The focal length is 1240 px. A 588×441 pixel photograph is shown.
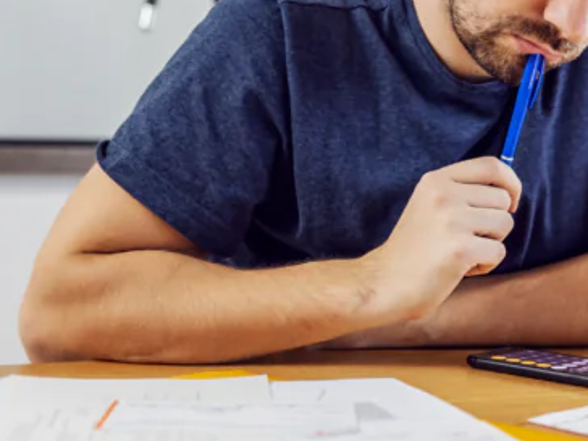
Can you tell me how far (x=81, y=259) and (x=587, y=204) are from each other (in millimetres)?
543

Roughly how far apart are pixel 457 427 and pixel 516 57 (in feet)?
1.72

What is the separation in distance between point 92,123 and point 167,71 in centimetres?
149

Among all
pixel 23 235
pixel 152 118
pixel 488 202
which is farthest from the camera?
pixel 23 235

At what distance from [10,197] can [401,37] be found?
3.33 ft

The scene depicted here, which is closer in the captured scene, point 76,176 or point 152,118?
point 152,118

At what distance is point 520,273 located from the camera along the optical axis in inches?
45.7

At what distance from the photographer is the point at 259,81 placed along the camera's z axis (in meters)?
1.24

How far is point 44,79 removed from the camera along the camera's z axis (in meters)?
2.67

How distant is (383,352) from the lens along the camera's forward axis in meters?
1.07

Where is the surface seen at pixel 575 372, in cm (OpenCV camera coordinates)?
(21, 12, 93)

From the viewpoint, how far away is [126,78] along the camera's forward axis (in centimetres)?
272

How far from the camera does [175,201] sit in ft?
3.83

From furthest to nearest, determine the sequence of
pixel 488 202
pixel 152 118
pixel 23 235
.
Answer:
pixel 23 235 > pixel 152 118 > pixel 488 202

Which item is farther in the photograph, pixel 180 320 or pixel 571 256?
pixel 571 256

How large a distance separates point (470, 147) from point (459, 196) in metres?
0.32

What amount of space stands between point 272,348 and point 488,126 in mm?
388

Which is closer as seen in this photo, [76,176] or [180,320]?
[180,320]

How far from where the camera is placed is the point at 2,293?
2124mm

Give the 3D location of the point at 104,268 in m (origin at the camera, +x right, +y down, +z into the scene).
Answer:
(-0.16, 0.04, 1.11)

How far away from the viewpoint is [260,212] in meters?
1.34

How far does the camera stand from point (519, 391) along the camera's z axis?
896 mm

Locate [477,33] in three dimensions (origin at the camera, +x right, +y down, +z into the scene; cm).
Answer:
(17, -18, 117)
